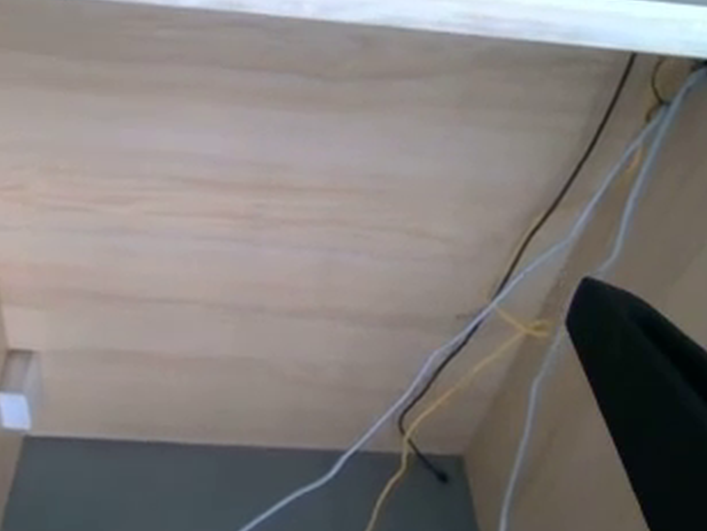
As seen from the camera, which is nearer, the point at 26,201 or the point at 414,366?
the point at 26,201

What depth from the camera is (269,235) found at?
927mm

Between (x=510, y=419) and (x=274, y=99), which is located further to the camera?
(x=510, y=419)

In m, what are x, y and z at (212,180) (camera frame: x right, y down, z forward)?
(-0.160, -0.093, 0.861)

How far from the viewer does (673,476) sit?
109 mm

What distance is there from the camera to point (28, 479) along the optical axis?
3.490 feet

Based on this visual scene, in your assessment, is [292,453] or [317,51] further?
[292,453]

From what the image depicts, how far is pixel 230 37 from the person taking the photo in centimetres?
76.0

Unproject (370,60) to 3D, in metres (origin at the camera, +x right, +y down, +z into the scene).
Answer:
(0.014, -0.201, 0.801)

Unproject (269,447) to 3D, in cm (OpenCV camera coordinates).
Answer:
(-13.3, 29.2, 119.3)

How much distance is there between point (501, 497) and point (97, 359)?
61.5 centimetres

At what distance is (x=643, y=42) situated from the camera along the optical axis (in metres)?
0.317

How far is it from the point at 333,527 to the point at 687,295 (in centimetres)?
58.9

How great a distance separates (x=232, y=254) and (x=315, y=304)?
0.139 meters

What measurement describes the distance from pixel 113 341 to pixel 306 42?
482mm

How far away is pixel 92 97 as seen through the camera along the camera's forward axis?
0.771 m

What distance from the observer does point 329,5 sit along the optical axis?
0.289 meters

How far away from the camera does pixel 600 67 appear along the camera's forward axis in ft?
2.793

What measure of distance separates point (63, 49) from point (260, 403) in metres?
0.598

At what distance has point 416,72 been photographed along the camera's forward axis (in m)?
0.819

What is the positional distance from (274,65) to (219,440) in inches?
24.98

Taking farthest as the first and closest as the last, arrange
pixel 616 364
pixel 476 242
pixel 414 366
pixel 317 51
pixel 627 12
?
pixel 414 366 → pixel 476 242 → pixel 317 51 → pixel 627 12 → pixel 616 364

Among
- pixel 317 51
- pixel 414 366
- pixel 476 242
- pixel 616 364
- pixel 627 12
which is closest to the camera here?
pixel 616 364
